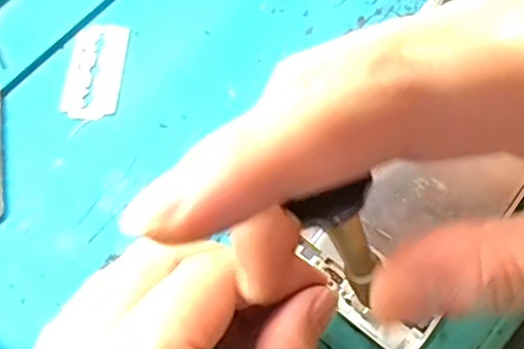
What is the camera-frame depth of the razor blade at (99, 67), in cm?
25.6
